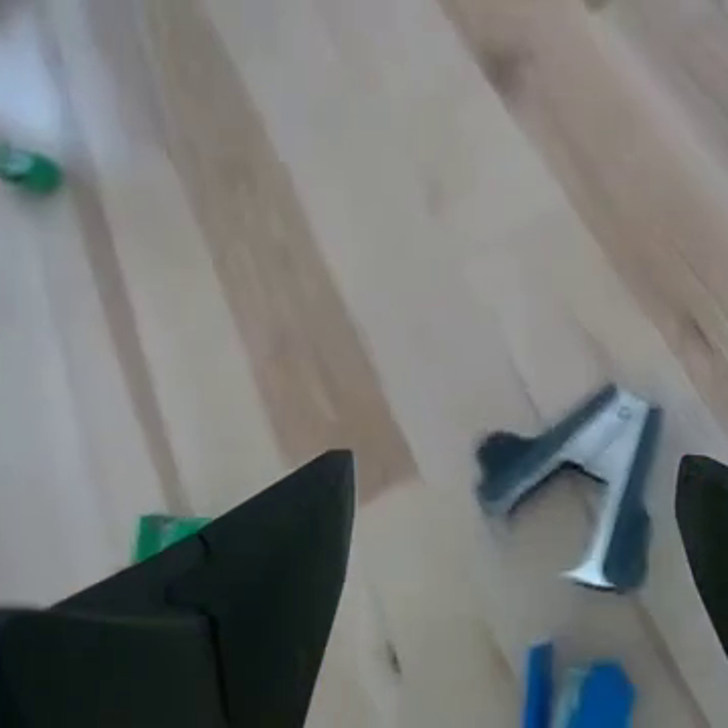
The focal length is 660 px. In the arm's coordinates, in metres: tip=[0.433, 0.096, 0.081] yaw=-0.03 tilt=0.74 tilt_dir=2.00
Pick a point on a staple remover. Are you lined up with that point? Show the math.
Staple remover: at (621, 437)
Spot straight below the gripper: (598, 510)
Offset right in the picture ≈ 0.006 m
Offset up in the picture ≈ 0.020 m
Picture right, in the arm's axes = (cos(yaw), sin(yaw)) = (cos(-0.03), sin(-0.03)) = (1.000, -0.030)
Picture up, in the arm's axes = (-sin(yaw), cos(yaw)) = (0.030, 1.000)
Move = offset right × picture right + offset up × picture up = 0.006 × (1.000, -0.030) + 0.020 × (0.030, 1.000) = (0.007, 0.020) m
Goal = tip + move = (0.433, 0.096) + (0.007, 0.020) = (0.440, 0.116) m
Distance to move = √(0.007² + 0.020²) = 0.021 m
Lined up (within 0.02 m)? 0.021 ≥ 0.02, so no
